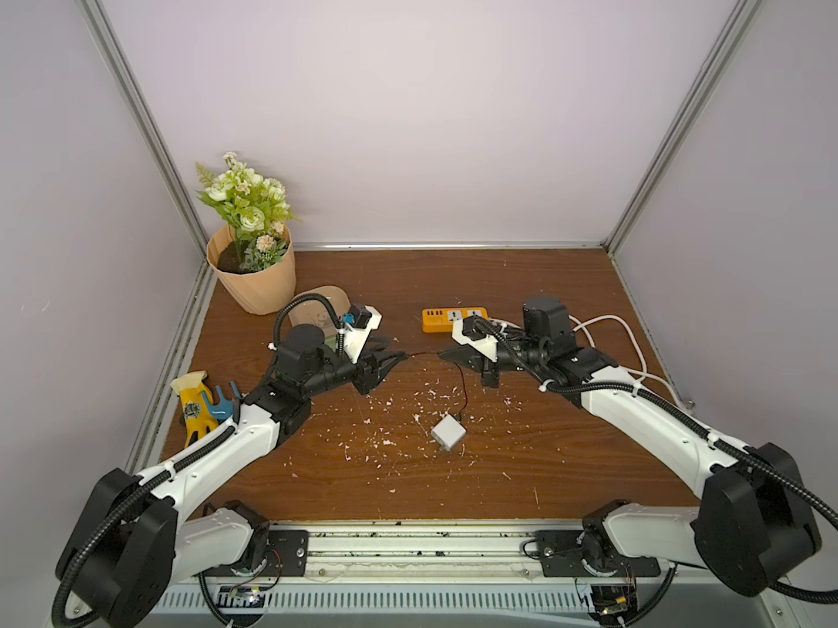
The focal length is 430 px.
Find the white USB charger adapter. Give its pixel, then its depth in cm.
(448, 432), 86.6 cm
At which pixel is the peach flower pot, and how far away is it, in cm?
(271, 291), 98.8 cm
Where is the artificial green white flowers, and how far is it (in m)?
(256, 210), 0.927 m
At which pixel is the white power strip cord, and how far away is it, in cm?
(579, 327), 104.8 cm
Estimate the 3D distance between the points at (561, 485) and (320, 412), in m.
0.505
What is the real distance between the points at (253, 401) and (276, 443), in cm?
6.7
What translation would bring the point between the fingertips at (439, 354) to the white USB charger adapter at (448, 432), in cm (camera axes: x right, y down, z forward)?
3.1, 17.5, 9.6
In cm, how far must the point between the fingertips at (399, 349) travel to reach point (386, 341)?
2.6
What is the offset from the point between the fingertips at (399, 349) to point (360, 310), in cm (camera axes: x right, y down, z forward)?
-6.4, -7.7, -10.1
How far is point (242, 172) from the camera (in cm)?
94.0
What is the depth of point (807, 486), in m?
0.423
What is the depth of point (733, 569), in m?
0.425
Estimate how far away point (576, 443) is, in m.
0.875
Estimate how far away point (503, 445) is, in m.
0.875
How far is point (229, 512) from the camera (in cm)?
65.1
